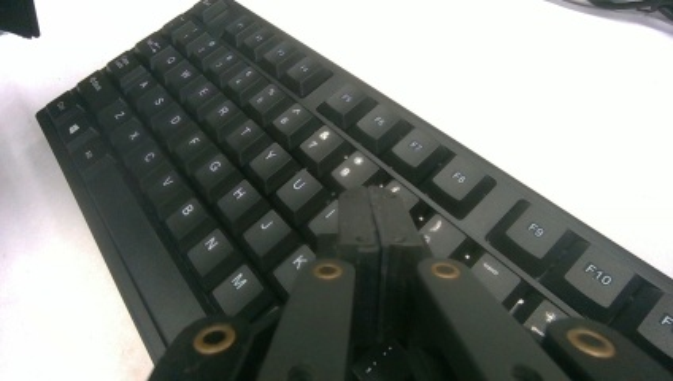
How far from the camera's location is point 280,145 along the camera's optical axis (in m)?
0.146

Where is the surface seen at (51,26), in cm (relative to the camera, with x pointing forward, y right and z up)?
(26.5, -22.0, 12.7)

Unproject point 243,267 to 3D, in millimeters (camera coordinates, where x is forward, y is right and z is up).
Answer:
(116, -31, -26)

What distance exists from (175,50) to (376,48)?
0.372 feet

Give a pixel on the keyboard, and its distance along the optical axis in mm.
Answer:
[213, 159], 141 mm

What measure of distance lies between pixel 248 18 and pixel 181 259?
0.134 m

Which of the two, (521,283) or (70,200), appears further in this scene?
(70,200)

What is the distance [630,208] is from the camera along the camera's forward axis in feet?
0.407

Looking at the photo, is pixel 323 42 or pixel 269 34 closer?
pixel 269 34

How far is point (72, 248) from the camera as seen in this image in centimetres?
15.7

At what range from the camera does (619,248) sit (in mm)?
97

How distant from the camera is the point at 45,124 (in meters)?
0.183

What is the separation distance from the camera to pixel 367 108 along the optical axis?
0.143 meters

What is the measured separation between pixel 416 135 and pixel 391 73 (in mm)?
66

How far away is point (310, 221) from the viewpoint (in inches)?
4.72

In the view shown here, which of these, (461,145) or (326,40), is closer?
(461,145)

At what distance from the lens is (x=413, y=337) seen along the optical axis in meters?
0.073

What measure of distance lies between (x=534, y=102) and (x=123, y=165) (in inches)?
7.45
